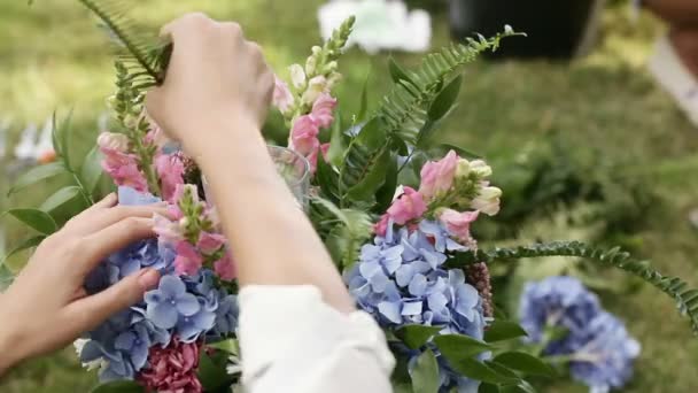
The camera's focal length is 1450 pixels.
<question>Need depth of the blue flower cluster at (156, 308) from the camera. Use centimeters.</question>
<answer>~103.8 centimeters</answer>
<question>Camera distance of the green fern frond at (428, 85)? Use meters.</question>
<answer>~1.100 meters</answer>
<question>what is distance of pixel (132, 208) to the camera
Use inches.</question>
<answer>~41.6 inches</answer>
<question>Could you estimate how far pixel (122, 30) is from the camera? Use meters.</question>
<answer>~0.978 meters</answer>
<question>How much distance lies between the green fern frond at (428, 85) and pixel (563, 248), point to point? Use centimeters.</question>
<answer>~16.0 centimeters</answer>
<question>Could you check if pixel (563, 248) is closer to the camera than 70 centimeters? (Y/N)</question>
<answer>N</answer>
